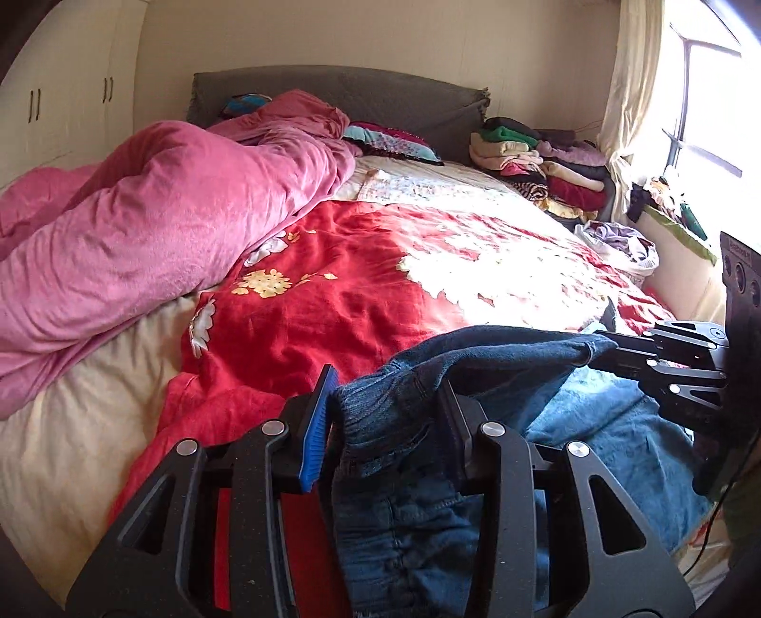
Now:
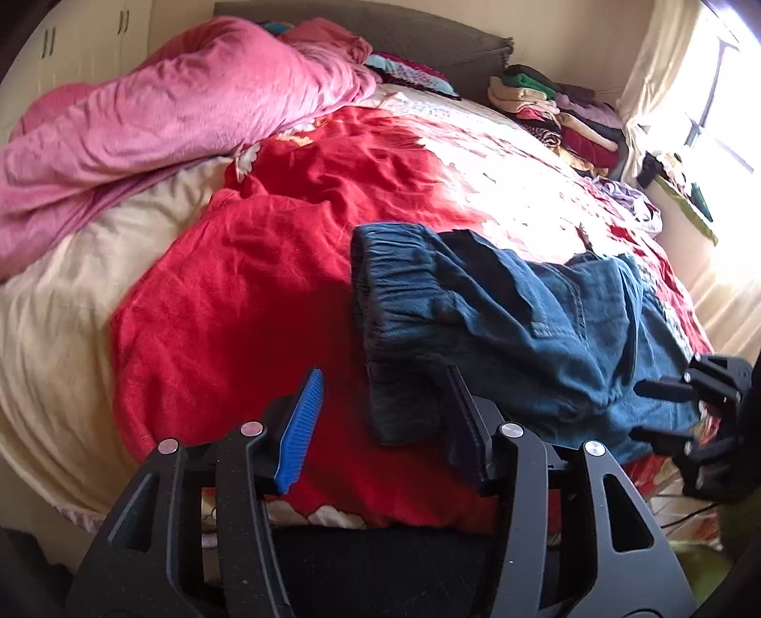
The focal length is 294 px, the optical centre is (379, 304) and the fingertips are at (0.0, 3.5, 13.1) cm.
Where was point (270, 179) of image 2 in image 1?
[230, 356]
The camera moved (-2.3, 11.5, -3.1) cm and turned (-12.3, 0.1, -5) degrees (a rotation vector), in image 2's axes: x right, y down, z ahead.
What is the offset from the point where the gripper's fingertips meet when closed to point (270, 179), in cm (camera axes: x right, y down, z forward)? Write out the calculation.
Match in image 1: (230, 356)
Lens distortion: too large to triangulate
Depth: about 27.8 cm
Right of the camera: about -11.7 cm
Down from the camera: about -13.3 cm
Offset = (right, down, depth) - fingertips = (-11.7, -13.3, 27.8) - (0.0, 3.5, 13.1) = (-11.7, -16.8, 14.7) cm
Would closing now pinch that exact spot? no
